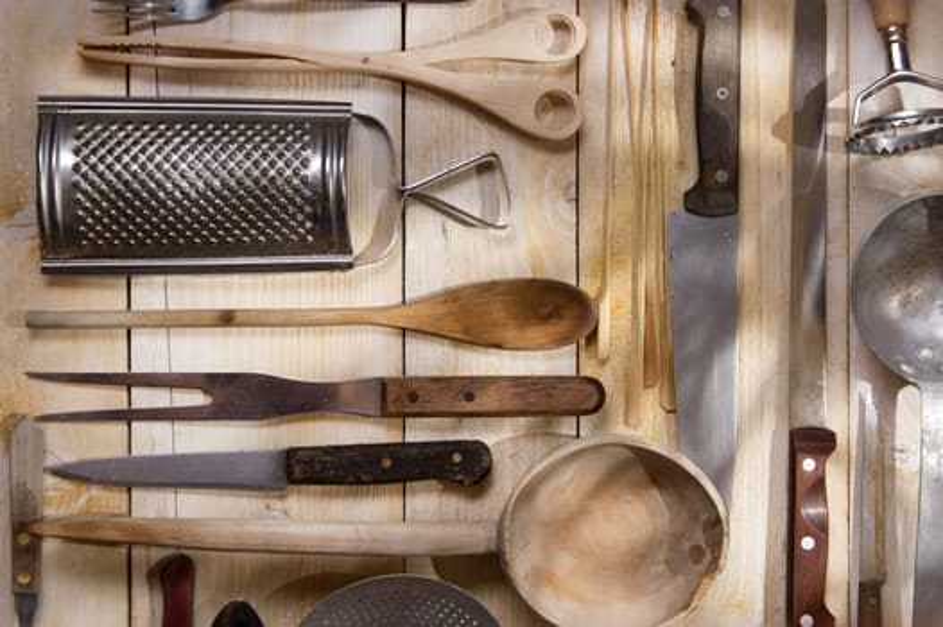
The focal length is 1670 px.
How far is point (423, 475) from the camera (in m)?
0.843
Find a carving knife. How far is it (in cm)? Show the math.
Pixel: (291, 466)
Edges: (54, 473), (488, 459)
Span in pixels = √((488 - 54)² + (473 - 459)²) = 434 px
True span ≈ 21.9 cm
Depth = focal length × true span / span in pixels = 1670 × 21.9 / 434 = 84.3 cm
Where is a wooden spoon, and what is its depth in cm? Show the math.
Pixel: (420, 316)
Edges: (27, 321), (592, 310)
Span in pixels = √((592 - 27)² + (321 - 310)²) = 565 px
True span ≈ 28.6 cm
Depth = focal length × true span / span in pixels = 1670 × 28.6 / 565 = 84.5 cm
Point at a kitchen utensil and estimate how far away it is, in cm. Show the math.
Pixel: (341, 395)
Edges: (29, 373), (605, 395)
Span in pixels = √((605 - 29)² + (395 - 373)²) = 576 px
True span ≈ 29.1 cm
Depth = focal length × true span / span in pixels = 1670 × 29.1 / 576 = 84.4 cm
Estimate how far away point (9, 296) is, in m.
0.848
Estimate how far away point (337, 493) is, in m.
0.855
